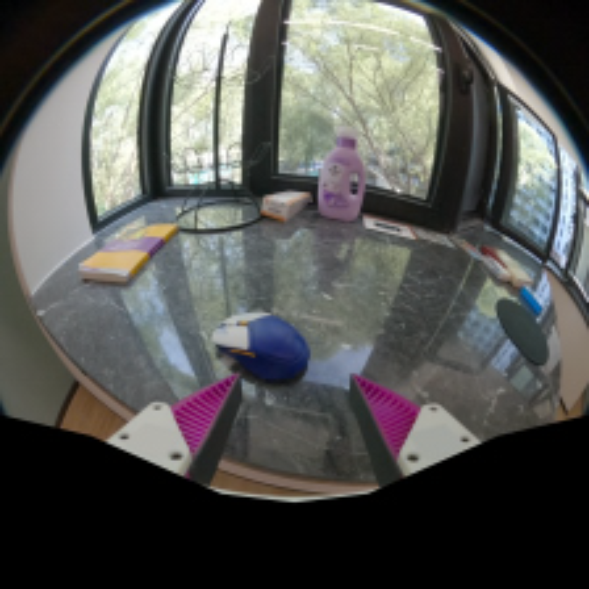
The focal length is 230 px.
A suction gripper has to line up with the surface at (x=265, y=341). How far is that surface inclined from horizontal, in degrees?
21
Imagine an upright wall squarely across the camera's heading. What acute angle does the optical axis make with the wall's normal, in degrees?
38
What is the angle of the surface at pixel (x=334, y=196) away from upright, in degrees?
1
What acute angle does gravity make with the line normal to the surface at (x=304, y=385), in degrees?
0
